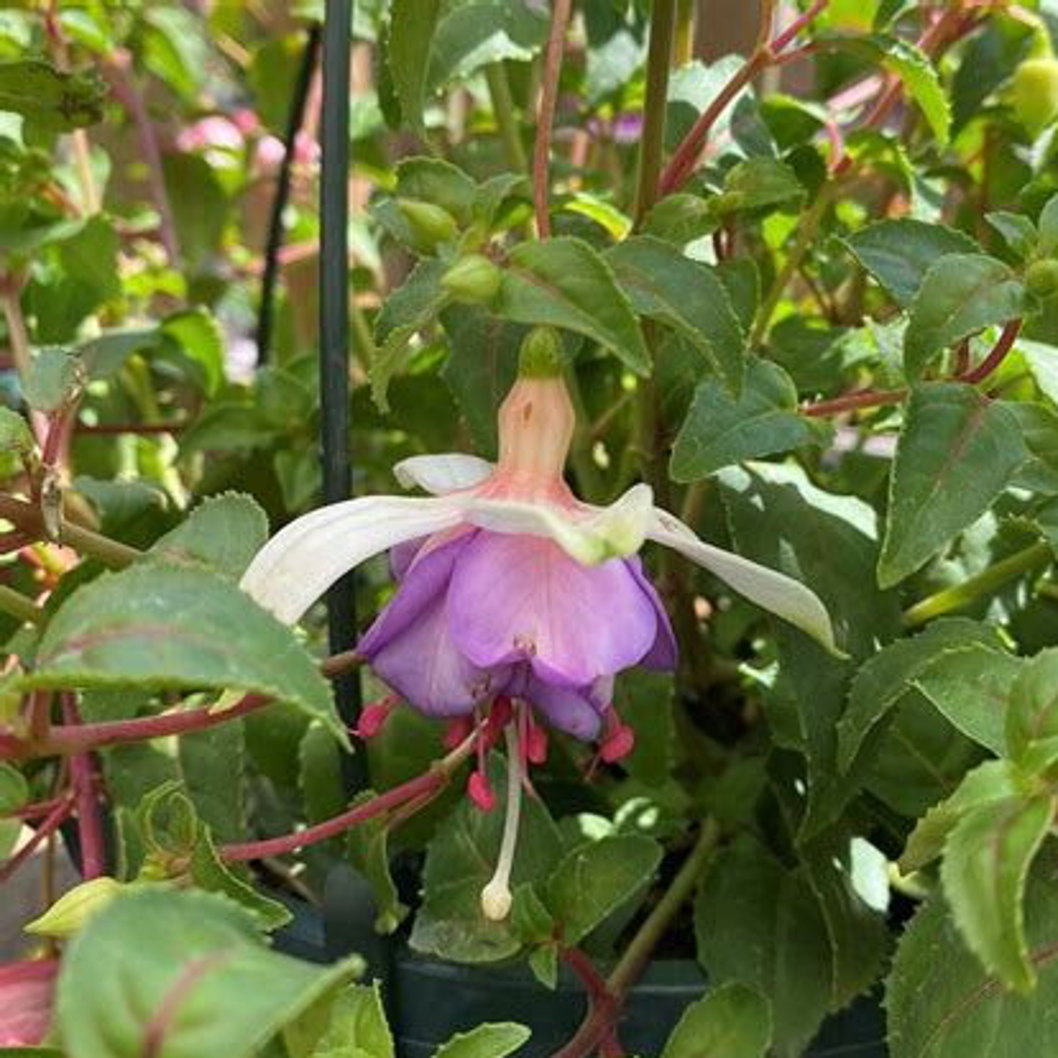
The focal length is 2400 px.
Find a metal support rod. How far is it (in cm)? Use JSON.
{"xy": [282, 200], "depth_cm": 46.9}
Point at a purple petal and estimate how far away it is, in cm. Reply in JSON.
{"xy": [548, 609], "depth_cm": 29.1}
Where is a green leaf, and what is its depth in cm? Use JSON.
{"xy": [177, 640], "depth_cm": 24.1}
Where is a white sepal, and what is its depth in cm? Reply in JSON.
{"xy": [336, 548], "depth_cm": 29.2}
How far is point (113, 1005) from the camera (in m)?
0.210
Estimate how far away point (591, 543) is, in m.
0.267
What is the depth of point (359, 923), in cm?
33.9
